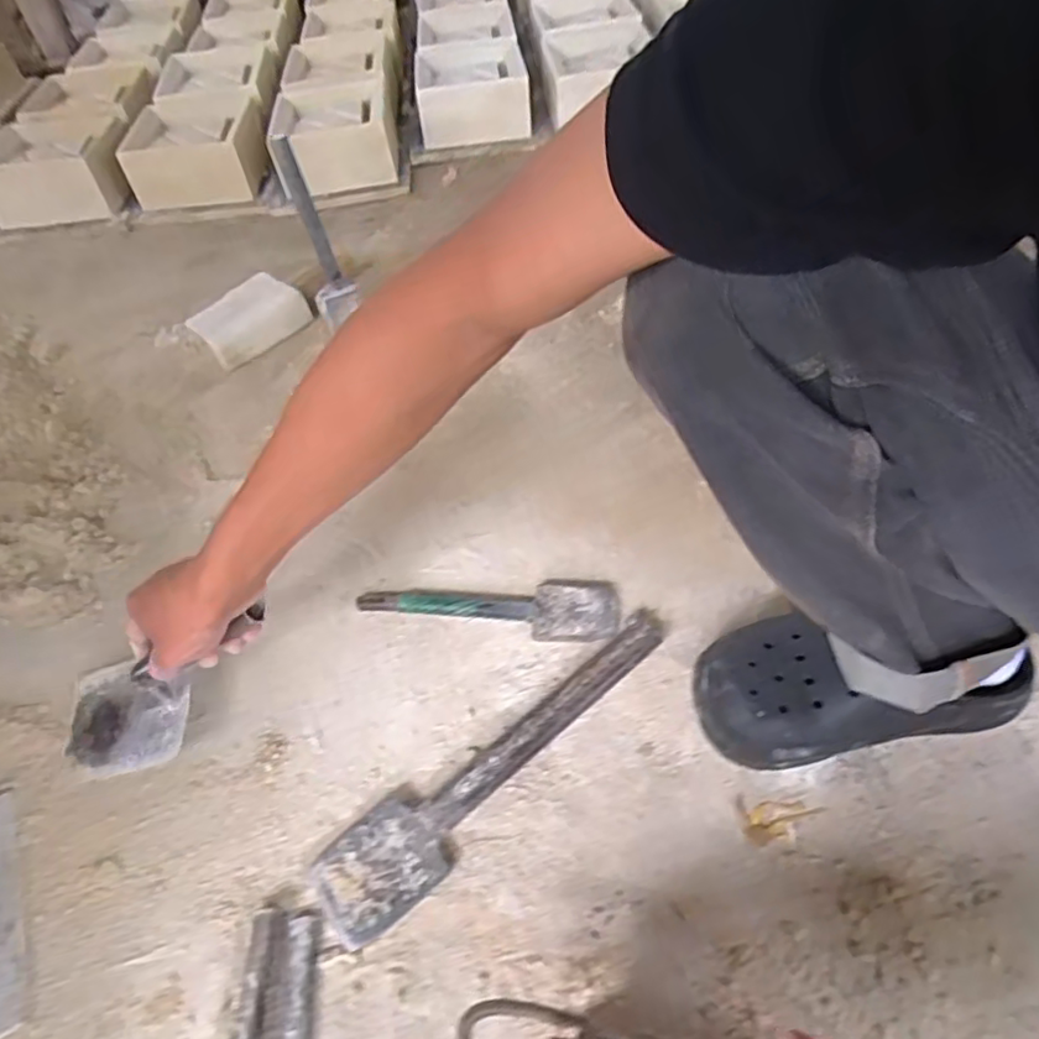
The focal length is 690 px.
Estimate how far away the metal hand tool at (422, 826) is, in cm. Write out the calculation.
Edges: (324, 917), (661, 624)
True span parallel to the image plane ≈ 36.8 cm
Span in pixels = √((661 - 324)² + (917 - 624)²) = 447 px
Depth = focal length · true span / span in pixels = 690 · 36.8 / 447 = 56.8 cm
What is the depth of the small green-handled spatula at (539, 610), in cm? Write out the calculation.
Edges: (356, 602), (622, 613)
True span parallel to the image plane ≈ 25.0 cm
Span in pixels = √((622 - 356)² + (613 - 602)²) = 266 px
Depth = focal length · true span / span in pixels = 690 · 25.0 / 266 = 64.8 cm
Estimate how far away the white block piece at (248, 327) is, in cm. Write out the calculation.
Edges: (207, 347), (298, 289)
True span parallel to the image plane ≈ 14.7 cm
Span in pixels = √((298 - 207)² + (347 - 289)²) = 108 px
Depth = focal length · true span / span in pixels = 690 · 14.7 / 108 = 93.9 cm
